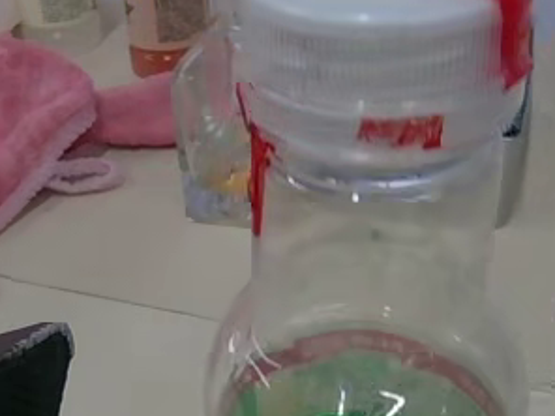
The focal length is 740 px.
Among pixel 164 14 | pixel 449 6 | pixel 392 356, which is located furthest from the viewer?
pixel 164 14

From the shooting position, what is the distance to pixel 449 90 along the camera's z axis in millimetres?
83

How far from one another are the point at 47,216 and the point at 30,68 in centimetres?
10.5

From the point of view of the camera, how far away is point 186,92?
1.219 feet

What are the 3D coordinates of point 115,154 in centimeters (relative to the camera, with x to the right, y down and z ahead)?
(-10.1, -3.3, 46.7)

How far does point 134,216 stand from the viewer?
40.6cm

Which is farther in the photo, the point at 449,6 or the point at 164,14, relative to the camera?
the point at 164,14

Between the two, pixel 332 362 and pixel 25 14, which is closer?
pixel 332 362

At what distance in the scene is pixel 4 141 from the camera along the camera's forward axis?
0.427 metres

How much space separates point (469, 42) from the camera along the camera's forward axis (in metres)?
0.080

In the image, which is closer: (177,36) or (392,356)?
(392,356)

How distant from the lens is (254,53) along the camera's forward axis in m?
0.087

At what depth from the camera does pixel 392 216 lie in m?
0.094

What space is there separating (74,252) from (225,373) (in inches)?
10.29

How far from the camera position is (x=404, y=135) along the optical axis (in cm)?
8.5

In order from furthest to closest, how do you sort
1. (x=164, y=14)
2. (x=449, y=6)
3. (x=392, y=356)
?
(x=164, y=14) > (x=392, y=356) > (x=449, y=6)

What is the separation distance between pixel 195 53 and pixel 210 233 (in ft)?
0.298

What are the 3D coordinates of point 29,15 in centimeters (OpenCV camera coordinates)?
(-19.2, -14.8, 58.6)

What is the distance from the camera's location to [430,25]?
0.258ft

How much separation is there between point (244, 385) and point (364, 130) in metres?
0.062

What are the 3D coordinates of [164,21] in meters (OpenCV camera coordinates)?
(-0.078, -0.128, 0.526)

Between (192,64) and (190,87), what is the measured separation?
1.2 centimetres

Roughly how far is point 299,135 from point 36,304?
0.940 feet
